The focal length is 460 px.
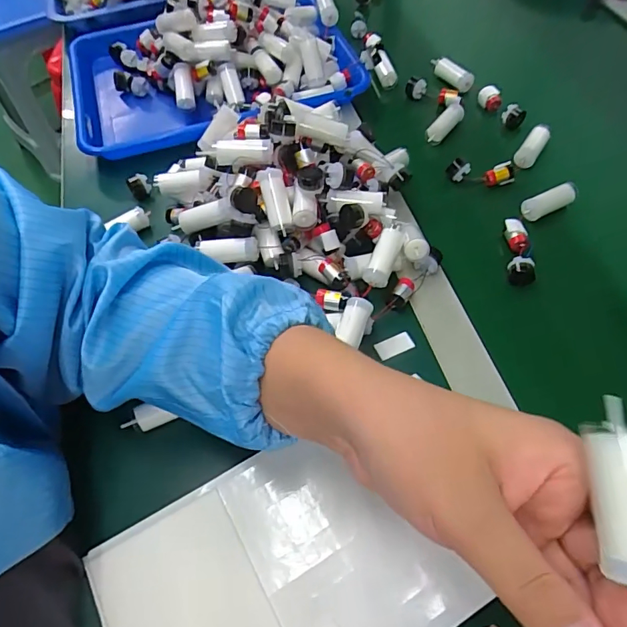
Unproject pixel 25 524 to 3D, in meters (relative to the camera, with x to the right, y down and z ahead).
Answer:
(-0.149, 0.109, 0.239)

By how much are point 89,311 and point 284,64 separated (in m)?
0.406

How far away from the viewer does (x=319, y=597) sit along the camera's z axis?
286mm

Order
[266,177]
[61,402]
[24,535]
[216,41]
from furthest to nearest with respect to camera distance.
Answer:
[216,41] → [266,177] → [61,402] → [24,535]

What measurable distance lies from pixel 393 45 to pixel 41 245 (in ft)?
4.086

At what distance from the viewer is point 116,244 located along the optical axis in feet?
1.034

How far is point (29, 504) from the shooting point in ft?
0.799

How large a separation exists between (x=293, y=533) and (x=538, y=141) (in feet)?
1.496

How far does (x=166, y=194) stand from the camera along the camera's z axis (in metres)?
0.454

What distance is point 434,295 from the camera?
0.401 metres

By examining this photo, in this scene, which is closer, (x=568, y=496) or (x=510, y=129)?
(x=568, y=496)

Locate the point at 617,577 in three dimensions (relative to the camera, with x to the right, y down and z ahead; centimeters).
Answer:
(10.0, 8.7, 15.3)

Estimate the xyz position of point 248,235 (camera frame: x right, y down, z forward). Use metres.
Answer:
(-0.056, -0.067, 0.401)

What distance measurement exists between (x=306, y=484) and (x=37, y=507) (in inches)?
6.32

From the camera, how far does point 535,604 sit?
160mm

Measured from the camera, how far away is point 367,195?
0.407 metres

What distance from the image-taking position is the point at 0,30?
1.318 meters

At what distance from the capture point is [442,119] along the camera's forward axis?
52.3 cm

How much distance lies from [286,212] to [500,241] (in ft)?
0.708

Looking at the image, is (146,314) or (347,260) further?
(347,260)

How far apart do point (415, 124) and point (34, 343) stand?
488 millimetres

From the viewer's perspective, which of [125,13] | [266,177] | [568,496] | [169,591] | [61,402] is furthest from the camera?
[125,13]

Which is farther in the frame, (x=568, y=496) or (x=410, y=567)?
(x=410, y=567)
